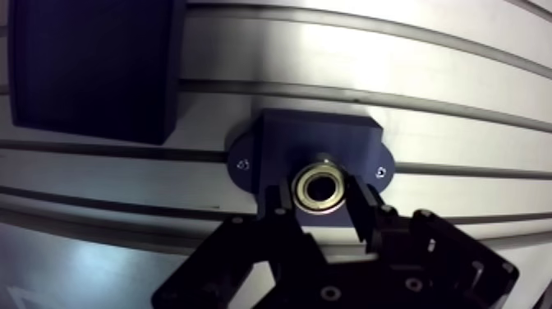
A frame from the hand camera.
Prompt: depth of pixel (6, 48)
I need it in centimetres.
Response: ~18.1 cm.

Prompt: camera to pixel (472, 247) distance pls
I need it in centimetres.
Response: ~10.2 cm.

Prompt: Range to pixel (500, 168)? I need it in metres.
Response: ~0.223 m.

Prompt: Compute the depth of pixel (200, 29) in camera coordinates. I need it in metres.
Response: ~0.185 m.

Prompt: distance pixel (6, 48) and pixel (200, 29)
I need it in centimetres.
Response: ~17.0 cm.

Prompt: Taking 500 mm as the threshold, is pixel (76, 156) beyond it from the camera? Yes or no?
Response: No.

